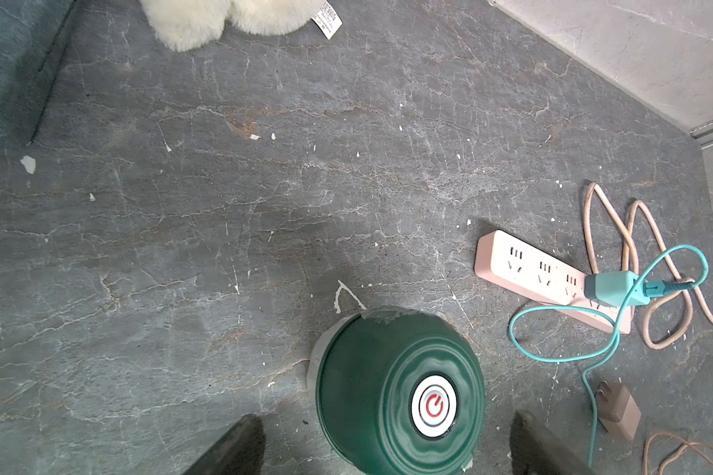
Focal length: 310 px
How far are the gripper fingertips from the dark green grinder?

about 0.041 m

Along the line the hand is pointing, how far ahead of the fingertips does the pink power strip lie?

about 0.207 m

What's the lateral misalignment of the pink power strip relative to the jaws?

0.134 m right

